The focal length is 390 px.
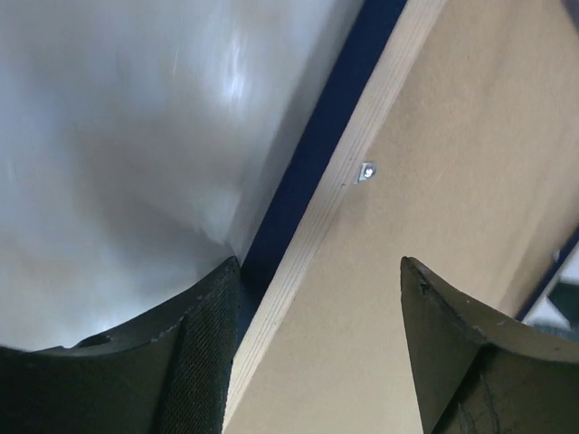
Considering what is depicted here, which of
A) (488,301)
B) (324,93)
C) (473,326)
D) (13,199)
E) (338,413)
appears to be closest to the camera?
(473,326)

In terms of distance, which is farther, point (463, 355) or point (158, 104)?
point (158, 104)

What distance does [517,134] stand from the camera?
0.21m

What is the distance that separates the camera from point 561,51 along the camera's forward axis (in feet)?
0.64

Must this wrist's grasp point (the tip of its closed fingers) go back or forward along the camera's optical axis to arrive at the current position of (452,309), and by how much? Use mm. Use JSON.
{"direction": "back", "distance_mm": 58}

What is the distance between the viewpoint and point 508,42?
17.1 cm

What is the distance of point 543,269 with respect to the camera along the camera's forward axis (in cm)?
35.3

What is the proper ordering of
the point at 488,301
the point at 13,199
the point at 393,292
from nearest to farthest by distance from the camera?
the point at 13,199 < the point at 393,292 < the point at 488,301

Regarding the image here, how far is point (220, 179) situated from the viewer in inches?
5.19

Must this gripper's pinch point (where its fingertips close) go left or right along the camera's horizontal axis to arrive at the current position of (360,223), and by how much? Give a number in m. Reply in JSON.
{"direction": "right", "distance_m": 0.019}

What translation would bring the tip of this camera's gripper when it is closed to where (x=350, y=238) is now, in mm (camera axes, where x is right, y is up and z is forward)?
(15, 10, 28)

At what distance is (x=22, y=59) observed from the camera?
0.09 metres

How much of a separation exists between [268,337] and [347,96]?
0.10 meters

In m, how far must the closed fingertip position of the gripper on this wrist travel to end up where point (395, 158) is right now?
0.06

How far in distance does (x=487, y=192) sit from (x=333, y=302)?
118 millimetres

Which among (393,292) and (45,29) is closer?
(45,29)

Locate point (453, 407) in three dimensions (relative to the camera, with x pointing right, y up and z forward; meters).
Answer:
(0.038, -0.045, 0.088)

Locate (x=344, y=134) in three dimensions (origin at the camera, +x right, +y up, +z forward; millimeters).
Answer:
(19, 28, 133)

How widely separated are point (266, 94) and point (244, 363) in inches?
4.05

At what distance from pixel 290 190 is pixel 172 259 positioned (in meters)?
0.05

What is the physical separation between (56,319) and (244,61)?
0.10 meters

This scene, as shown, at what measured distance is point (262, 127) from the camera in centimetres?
13.0

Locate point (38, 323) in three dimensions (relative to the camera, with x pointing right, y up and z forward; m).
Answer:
(-0.076, -0.032, 0.125)

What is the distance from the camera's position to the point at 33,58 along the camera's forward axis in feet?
0.30

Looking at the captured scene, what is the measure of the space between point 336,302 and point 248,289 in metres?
0.06

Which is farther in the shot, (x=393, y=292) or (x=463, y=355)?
(x=393, y=292)

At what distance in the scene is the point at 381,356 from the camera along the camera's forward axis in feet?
0.81
